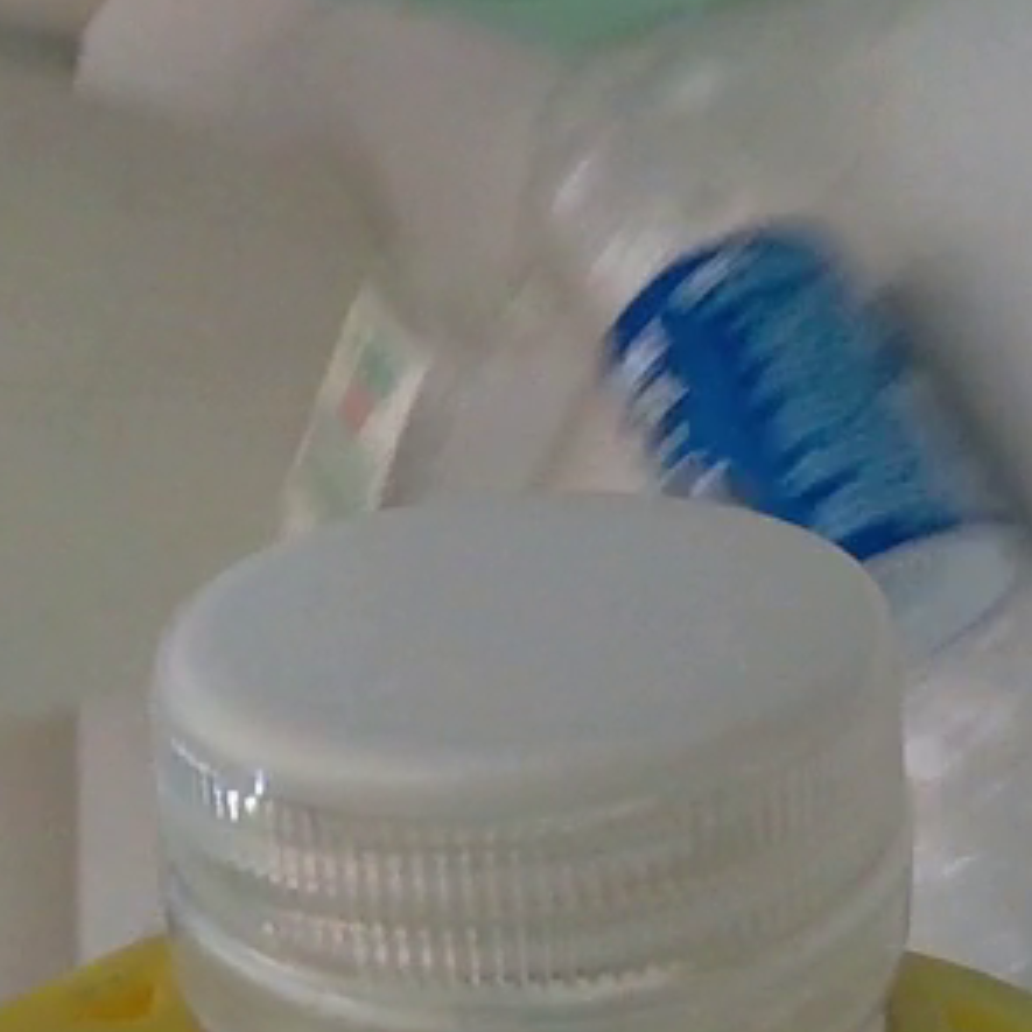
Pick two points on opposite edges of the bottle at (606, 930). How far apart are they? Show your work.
Actual size ≈ 3.7 cm
Endpoints: (173, 930), (904, 930)
Size in the image = 904 − 173 = 731 px
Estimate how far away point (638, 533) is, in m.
0.082
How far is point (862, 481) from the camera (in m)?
0.243
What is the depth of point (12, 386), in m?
0.367
